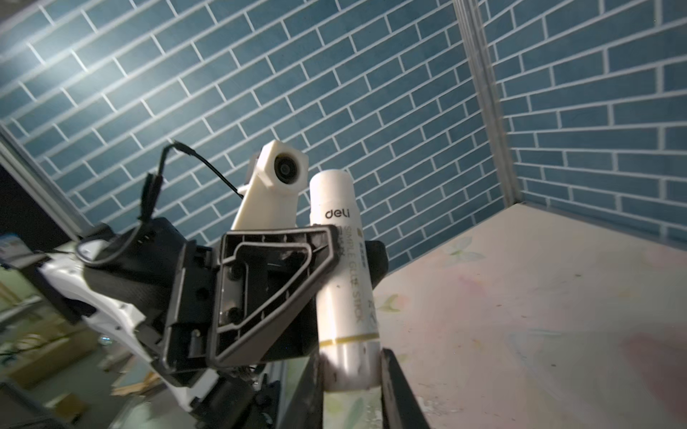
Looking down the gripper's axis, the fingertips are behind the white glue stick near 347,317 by 7 mm.
